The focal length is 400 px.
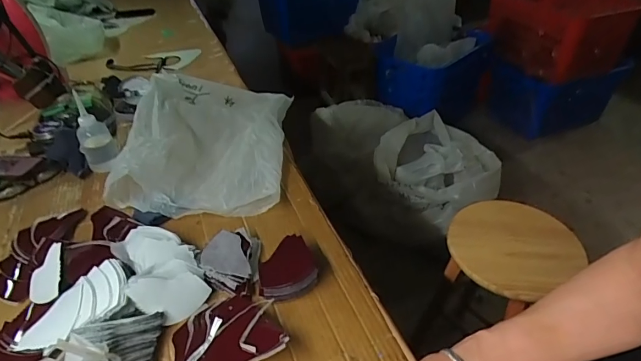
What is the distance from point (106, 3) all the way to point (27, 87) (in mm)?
1181

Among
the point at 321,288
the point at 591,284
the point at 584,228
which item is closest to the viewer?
the point at 591,284

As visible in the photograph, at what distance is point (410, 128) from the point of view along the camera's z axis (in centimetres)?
183.5

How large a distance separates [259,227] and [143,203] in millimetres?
228

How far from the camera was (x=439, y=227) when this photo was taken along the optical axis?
1532 millimetres

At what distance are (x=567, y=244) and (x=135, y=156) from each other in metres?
0.914

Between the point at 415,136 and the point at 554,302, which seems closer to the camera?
the point at 554,302

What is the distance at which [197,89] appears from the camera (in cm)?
103.7

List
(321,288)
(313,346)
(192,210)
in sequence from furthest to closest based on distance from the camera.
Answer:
(192,210) → (321,288) → (313,346)

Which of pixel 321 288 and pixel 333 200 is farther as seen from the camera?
pixel 333 200

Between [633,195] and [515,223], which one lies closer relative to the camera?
[515,223]

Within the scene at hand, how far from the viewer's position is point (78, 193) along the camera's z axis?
80.4 centimetres

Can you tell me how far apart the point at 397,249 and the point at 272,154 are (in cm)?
80.6

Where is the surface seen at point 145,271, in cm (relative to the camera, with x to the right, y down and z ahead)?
(-25.1, 13.1, 58.0)

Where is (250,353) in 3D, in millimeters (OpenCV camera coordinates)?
(-87, 214, 499)

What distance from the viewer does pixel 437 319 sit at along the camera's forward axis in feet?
3.618

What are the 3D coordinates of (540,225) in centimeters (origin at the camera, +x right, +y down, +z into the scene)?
(50.7, 10.3, 93.2)

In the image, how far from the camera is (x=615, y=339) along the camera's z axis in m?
0.374

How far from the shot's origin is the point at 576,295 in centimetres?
38.4

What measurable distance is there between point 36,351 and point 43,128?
621 mm

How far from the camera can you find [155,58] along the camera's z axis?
1352 mm

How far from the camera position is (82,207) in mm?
776

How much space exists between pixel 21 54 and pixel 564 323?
119.2 centimetres
